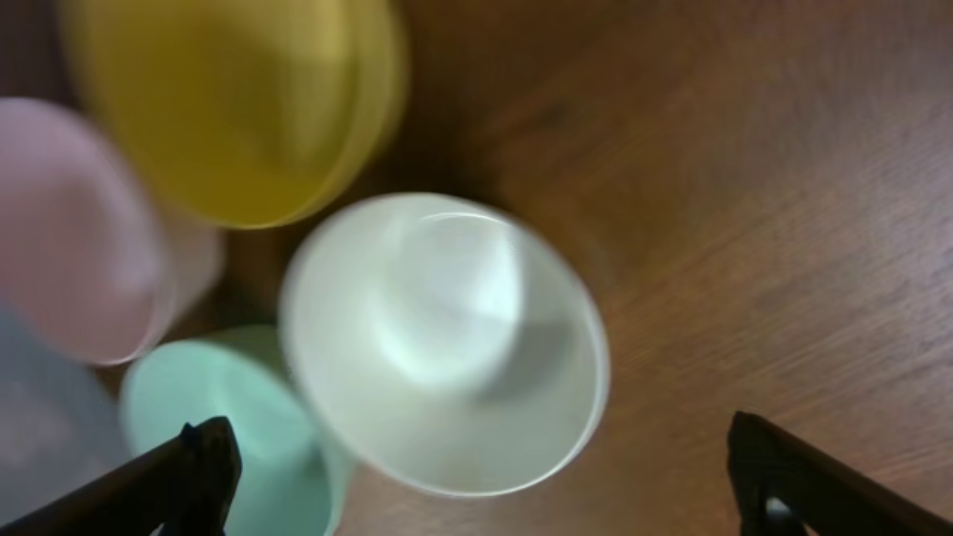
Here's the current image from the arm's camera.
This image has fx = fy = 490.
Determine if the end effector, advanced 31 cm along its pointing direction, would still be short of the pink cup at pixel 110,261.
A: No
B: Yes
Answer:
A
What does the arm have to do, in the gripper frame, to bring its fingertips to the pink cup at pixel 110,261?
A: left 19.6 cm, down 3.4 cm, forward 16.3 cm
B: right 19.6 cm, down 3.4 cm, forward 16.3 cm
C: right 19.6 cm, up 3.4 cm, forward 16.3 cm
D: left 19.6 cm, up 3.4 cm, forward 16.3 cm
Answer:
A
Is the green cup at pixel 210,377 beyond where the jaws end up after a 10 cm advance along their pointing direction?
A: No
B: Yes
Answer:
B
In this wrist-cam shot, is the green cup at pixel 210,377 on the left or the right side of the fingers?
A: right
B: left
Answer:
B
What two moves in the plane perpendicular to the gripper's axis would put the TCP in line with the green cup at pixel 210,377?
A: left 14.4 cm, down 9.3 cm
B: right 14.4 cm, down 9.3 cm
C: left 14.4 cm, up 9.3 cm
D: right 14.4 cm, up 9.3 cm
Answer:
A
